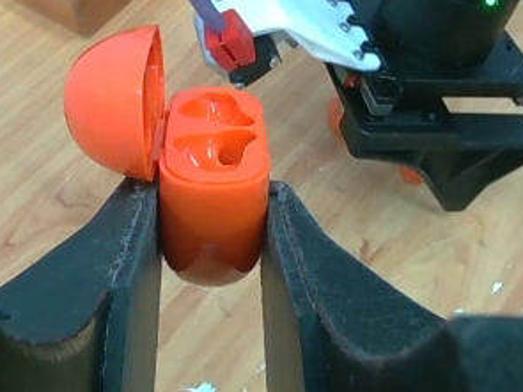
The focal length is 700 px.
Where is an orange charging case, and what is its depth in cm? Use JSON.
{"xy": [202, 146], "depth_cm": 12.6}
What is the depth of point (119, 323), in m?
0.08
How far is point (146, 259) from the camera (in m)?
0.10
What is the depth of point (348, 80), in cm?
31.5
